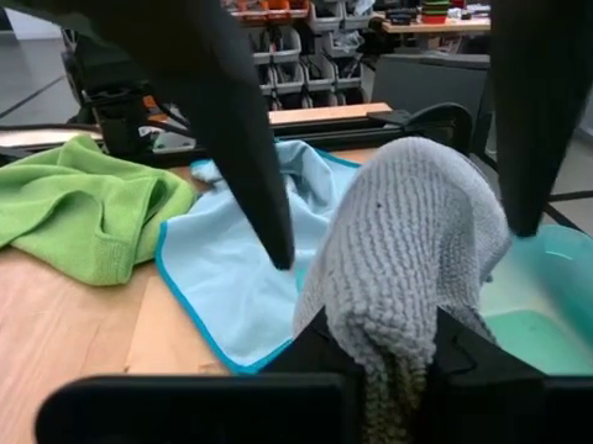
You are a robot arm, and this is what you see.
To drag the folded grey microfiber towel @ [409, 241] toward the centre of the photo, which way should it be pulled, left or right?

Left

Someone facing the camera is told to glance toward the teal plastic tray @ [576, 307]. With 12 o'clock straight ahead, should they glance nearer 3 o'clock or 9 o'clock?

9 o'clock

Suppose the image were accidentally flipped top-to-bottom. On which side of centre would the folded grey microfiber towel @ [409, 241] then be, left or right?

Right

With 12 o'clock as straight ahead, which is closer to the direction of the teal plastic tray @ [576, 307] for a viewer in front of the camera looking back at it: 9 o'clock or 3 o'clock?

9 o'clock

